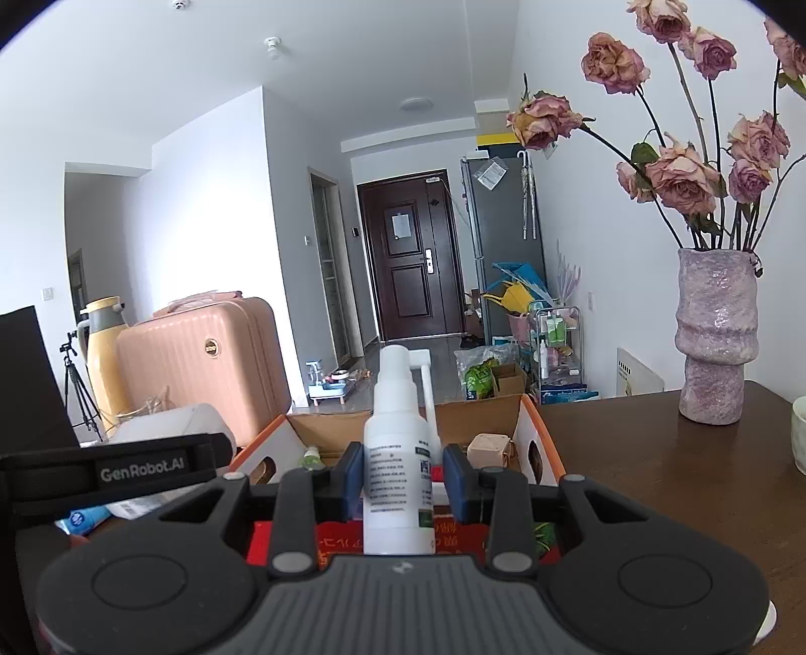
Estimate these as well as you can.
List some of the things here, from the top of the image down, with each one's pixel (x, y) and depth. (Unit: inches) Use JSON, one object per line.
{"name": "dried pink rose", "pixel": [539, 121], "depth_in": 11.2}
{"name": "dried pink rose", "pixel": [627, 176], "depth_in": 16.2}
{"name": "dried pink rose", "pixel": [683, 184], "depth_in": 9.3}
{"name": "gray refrigerator", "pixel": [495, 215], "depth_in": 108.6}
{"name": "dark brown door", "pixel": [409, 226], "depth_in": 179.3}
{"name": "yellow watering can", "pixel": [517, 299], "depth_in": 98.4}
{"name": "metal rolling cart", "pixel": [560, 328], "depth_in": 70.6}
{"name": "yellow thermos jug", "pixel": [97, 334], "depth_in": 22.5}
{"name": "pink suitcase", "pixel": [222, 351], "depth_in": 19.9}
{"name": "cardboard box", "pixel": [510, 379], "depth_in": 85.1}

